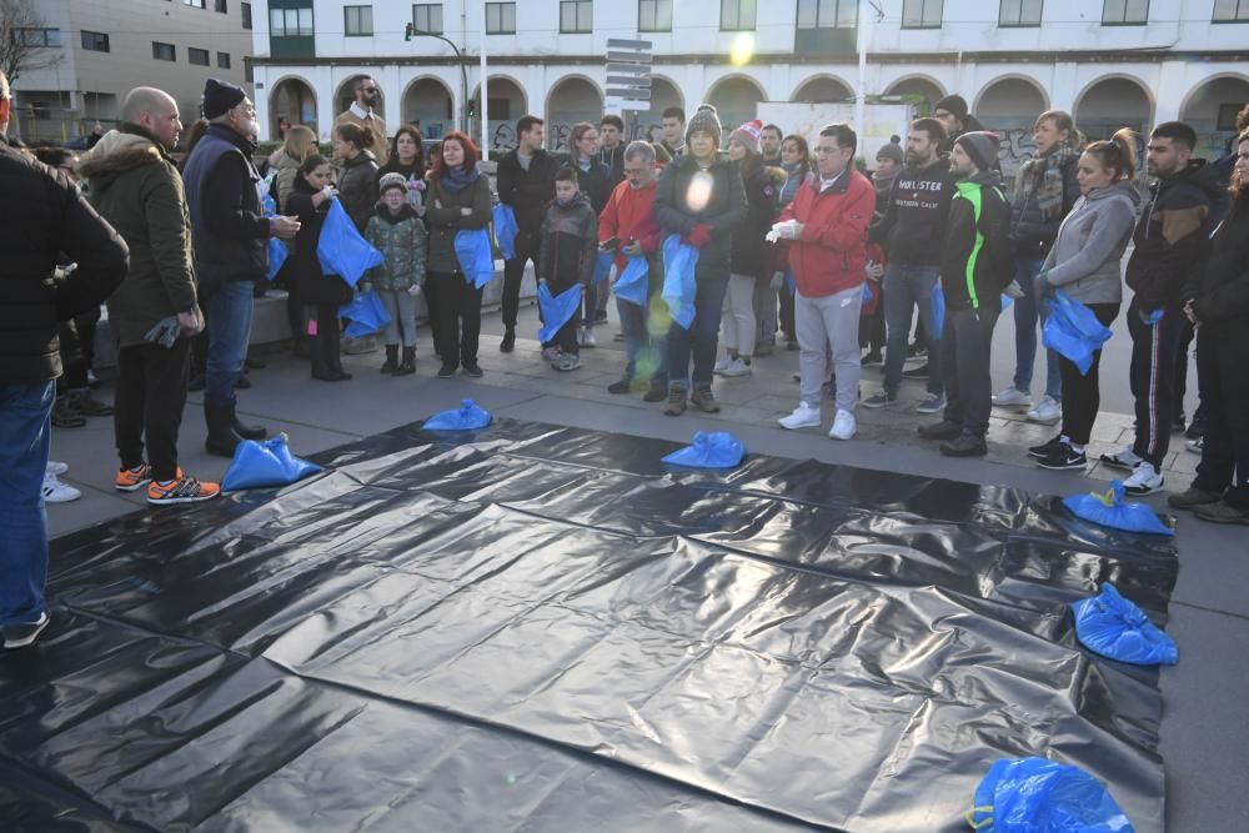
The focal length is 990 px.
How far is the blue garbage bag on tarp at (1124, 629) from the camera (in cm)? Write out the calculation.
Edge pixels: (1089, 596), (1171, 665)
Physical size ~ 38.0 cm
Size in the image = sqrt((1171 - 1089)**2 + (665 - 596)**2) = 107 px
Distance = focal length * physical size / size in the image = 990 * 38.0 / 107 = 351.6 cm
